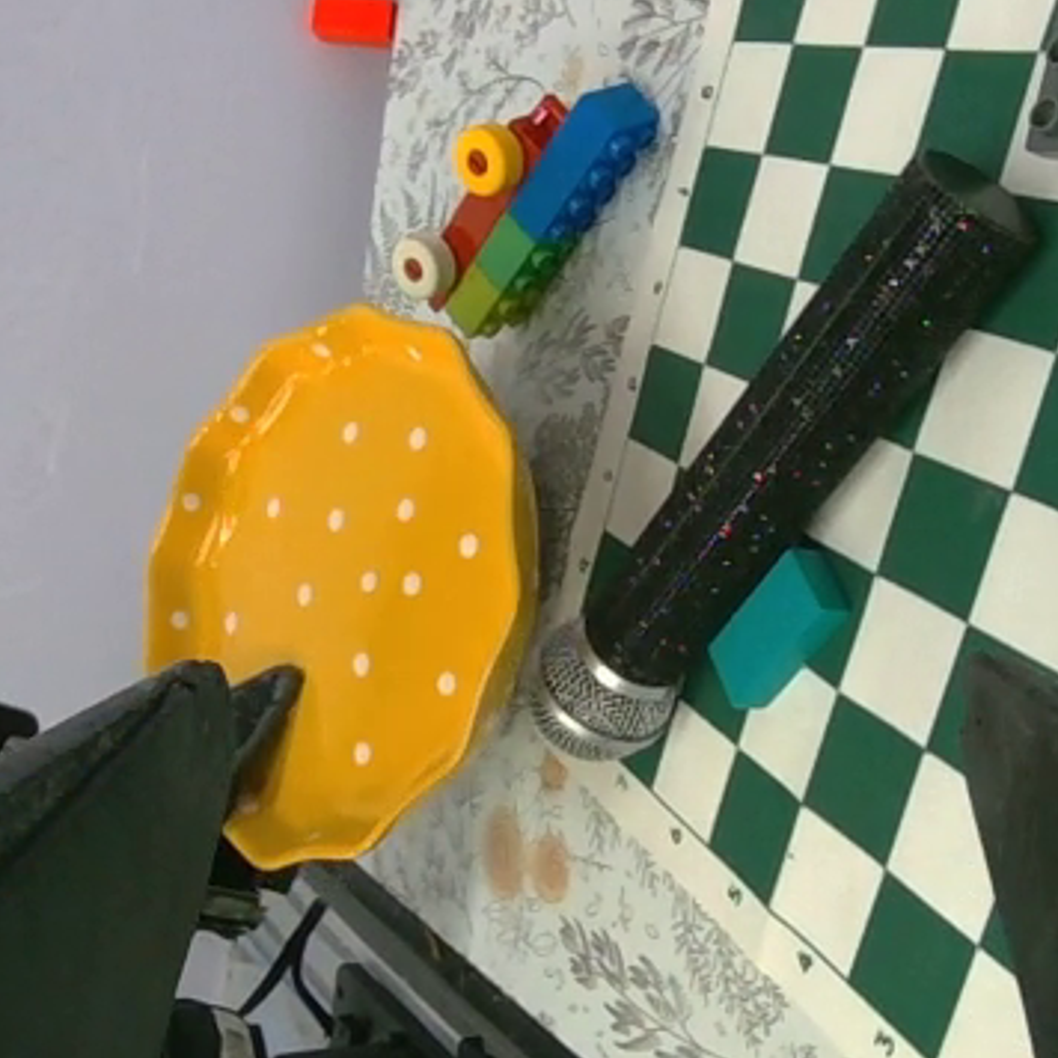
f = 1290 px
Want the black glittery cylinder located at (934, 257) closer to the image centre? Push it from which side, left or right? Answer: right
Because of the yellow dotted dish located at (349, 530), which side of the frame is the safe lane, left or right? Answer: right
